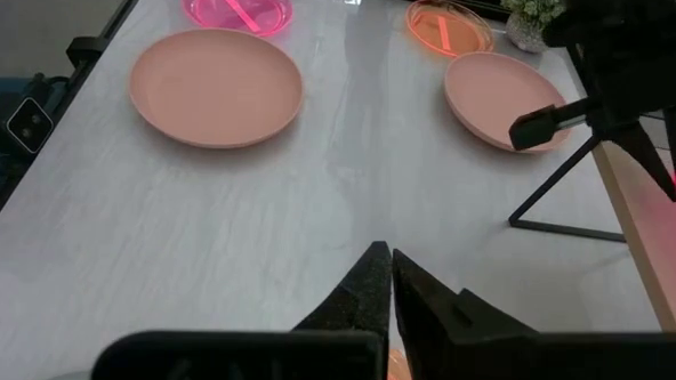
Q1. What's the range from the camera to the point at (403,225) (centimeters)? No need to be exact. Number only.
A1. 41

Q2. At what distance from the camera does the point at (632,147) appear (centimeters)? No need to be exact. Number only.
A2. 26

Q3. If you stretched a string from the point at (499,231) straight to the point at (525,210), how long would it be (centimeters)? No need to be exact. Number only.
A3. 4

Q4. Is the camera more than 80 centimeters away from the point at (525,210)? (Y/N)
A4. N

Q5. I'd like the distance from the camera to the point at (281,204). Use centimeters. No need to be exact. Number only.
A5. 39

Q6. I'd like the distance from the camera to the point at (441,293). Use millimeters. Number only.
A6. 73

